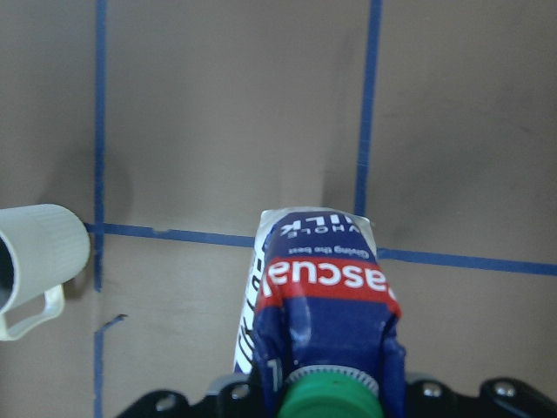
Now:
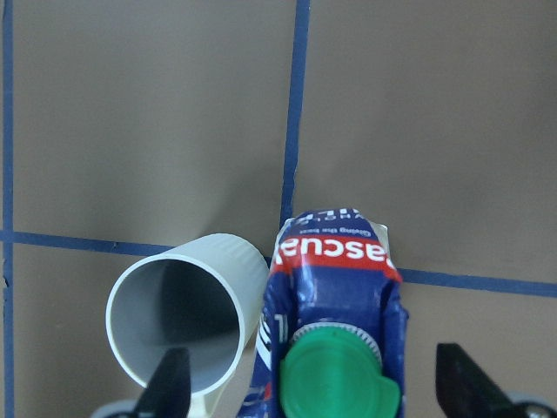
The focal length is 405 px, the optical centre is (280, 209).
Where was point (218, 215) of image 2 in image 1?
[47, 190]
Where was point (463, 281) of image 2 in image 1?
[233, 240]
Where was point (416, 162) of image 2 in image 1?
[193, 146]
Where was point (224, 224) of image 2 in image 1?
[52, 197]
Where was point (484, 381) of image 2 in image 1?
on the gripper
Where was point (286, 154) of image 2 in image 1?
[96, 140]
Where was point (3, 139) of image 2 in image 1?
out of view
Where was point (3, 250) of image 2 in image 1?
out of view
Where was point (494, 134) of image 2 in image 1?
[249, 124]
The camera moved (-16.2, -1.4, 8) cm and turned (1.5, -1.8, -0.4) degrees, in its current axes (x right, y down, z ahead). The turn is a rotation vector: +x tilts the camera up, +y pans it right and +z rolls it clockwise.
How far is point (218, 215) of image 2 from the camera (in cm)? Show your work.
Match in image 1: (47, 190)
Lens distortion: small
Without the rotation = (47, 190) rotated by (-1.5, 1.8, 0.4) degrees = (64, 199)
Shift in x = 64 - 218 = -154 px
Pixels from centre = 64 - 280 = -216 px
Depth = (focal length * move right - pixels from centre * move ahead) / shift = (405 * (-16.2) - (-216) * 8) / (-154) = (-6561 - (-1728)) / (-154) = -4833 / (-154) = 31.4 cm
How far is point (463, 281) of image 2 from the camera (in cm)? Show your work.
Match in image 1: (233, 240)
Lens distortion: small
Without the rotation = (233, 240) rotated by (-1.5, 1.8, 0.4) degrees = (246, 250)
Shift in x = 246 - 463 = -217 px
Pixels from centre = 246 - 280 = -34 px
Depth = (focal length * move right - pixels from centre * move ahead) / shift = (405 * (-16.2) - (-34) * 8) / (-217) = (-6561 - (-272)) / (-217) = -6289 / (-217) = 29.0 cm
